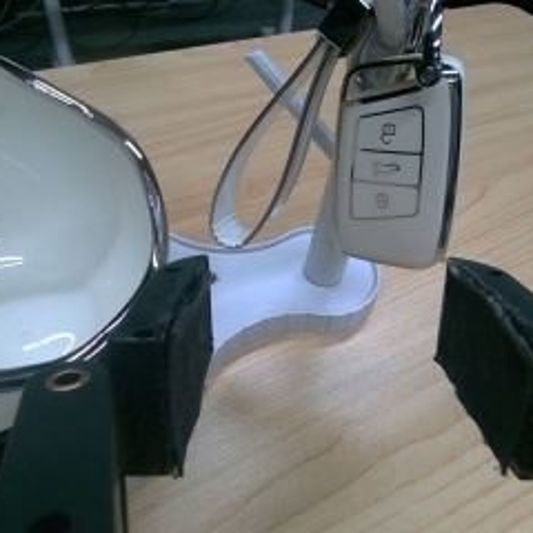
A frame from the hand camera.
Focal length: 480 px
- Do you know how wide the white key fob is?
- 38 mm
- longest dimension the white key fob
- 58 mm
